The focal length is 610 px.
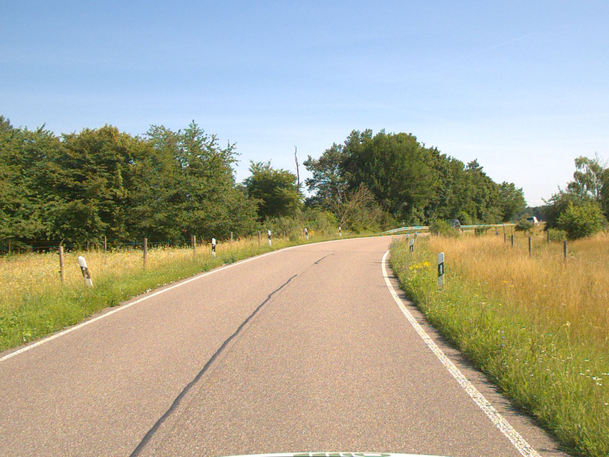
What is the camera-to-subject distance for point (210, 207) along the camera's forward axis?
167ft

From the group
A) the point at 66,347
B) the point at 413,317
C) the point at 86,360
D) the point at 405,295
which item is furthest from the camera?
the point at 405,295

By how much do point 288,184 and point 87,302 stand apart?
4858cm

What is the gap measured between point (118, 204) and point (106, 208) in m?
1.62

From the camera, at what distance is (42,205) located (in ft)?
151

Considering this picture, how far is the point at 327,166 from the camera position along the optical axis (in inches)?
3133

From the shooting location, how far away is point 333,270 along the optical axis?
19980 millimetres

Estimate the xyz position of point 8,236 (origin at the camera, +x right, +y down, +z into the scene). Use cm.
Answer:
(-2129, 55, 4433)

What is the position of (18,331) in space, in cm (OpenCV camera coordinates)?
(-403, 138, 870)

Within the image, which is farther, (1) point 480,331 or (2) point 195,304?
(2) point 195,304

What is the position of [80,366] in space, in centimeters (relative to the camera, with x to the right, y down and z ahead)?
(-250, 147, 690)

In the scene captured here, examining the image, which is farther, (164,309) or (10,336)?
(164,309)

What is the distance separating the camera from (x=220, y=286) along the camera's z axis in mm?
15291

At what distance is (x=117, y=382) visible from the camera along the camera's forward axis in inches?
239

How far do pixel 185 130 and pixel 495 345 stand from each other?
52.7 metres

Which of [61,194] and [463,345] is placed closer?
[463,345]

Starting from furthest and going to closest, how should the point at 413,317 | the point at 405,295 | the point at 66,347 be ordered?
1. the point at 405,295
2. the point at 413,317
3. the point at 66,347

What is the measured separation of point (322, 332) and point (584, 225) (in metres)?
50.8

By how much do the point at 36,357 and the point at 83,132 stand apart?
4731 centimetres

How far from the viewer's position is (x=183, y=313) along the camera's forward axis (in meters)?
11.0

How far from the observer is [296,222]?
187 ft

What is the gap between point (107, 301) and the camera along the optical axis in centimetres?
1206

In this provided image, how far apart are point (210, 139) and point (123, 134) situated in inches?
291
